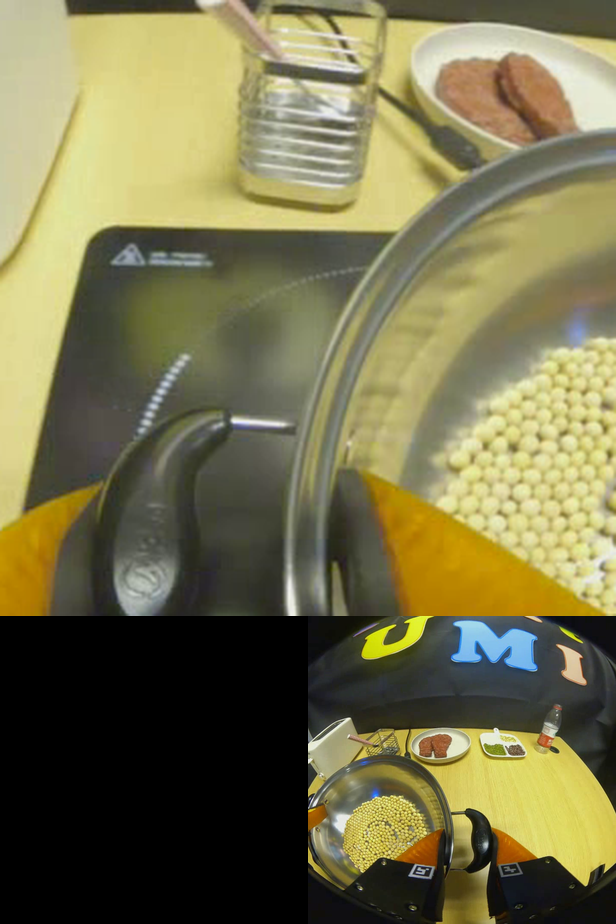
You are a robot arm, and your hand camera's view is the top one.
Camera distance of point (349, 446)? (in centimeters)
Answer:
Its depth is about 16.3 cm.
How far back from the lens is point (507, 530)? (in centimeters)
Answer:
Maybe 20.2 cm.
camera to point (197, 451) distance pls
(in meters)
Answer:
Maybe 0.146 m.
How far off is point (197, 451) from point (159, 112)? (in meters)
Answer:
Approximately 0.313 m.
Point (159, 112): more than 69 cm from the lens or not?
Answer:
no
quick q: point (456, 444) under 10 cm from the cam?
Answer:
no
